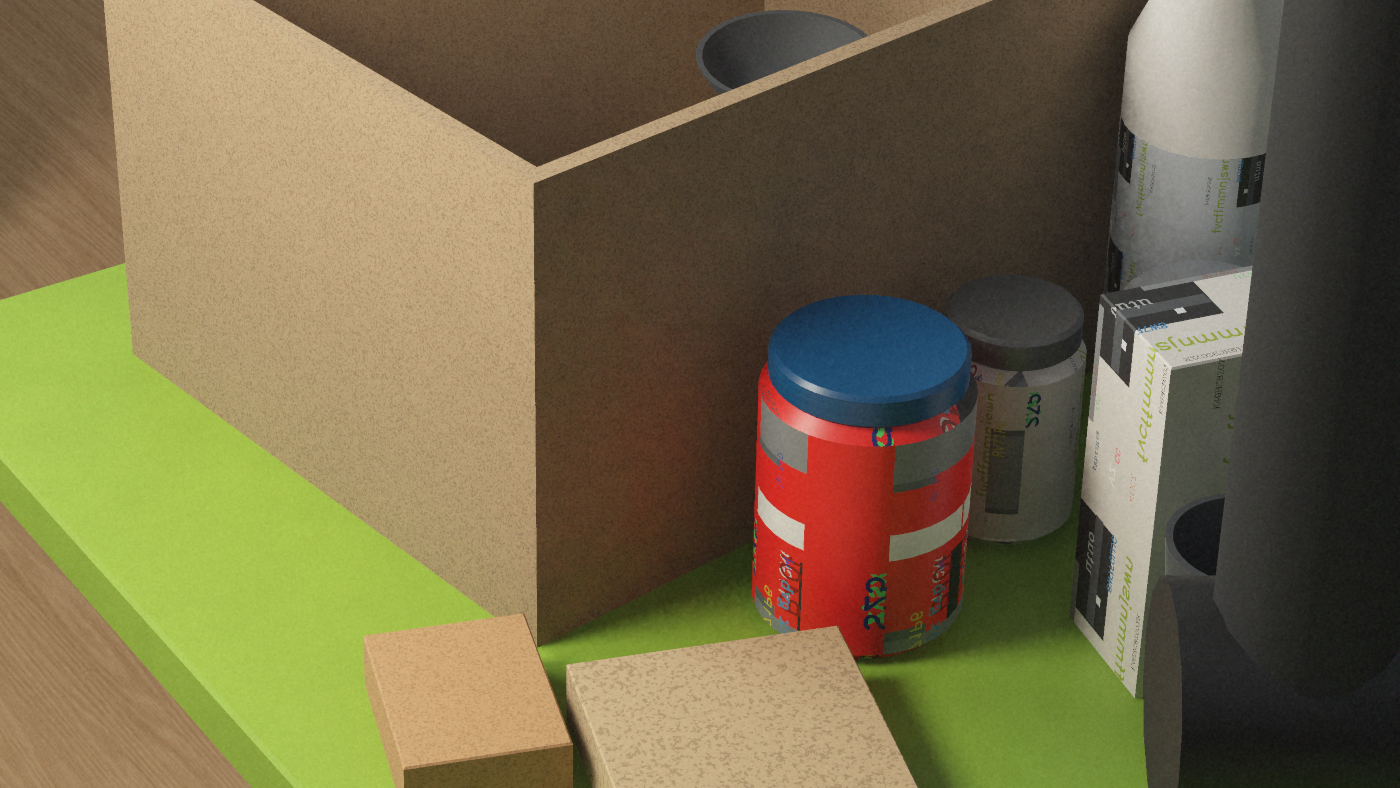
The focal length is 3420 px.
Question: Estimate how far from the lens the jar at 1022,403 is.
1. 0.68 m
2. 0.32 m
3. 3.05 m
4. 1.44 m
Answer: 4

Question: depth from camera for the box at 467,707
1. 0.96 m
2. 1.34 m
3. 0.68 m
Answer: 2

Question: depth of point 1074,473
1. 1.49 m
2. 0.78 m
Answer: 1

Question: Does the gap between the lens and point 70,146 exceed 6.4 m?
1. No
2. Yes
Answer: 1

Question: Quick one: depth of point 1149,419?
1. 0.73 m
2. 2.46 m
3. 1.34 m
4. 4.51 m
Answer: 3

